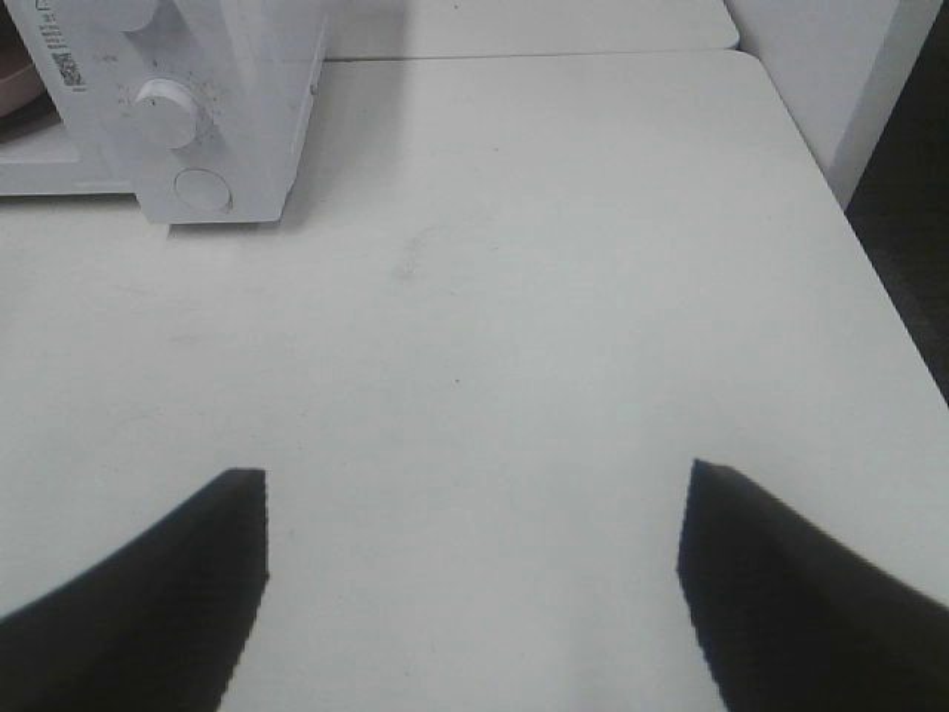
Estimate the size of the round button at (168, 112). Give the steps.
Physical span ≈ 3.9 cm
Opposite edges: (154, 142), (182, 85)
Span in pixels = √((182 - 154)² + (142 - 85)²) = 64 px
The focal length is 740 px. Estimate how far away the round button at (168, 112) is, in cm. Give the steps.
Distance = focal length · physical span / span in pixels = 740 · 3.9 / 64 = 45.1 cm
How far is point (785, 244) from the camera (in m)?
0.518
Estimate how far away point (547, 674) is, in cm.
32.9
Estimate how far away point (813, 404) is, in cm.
42.5
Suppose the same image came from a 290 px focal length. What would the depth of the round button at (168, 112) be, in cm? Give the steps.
Distance = focal length · physical span / span in pixels = 290 · 3.9 / 64 = 17.7 cm
